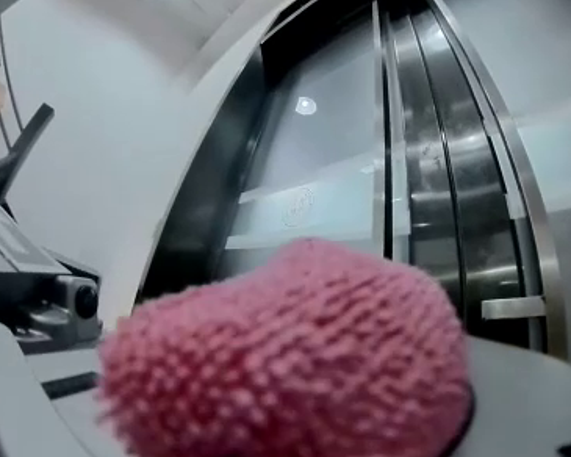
> Depth estimate for point [493, 82], please. Use inches.
11
> How far off is point [517, 79] from whoever took this picture in inches?
12
> Depth-wise, which is further back, point [262, 207] or point [446, 116]?
point [262, 207]
> Could you estimate how far point [201, 196] is from the camera in inches?
39
> Check whether the distance from the camera to point [211, 33] exceeds 70 in.
yep
> Looking at this photo, what's the depth of point [521, 30] in inches?
12
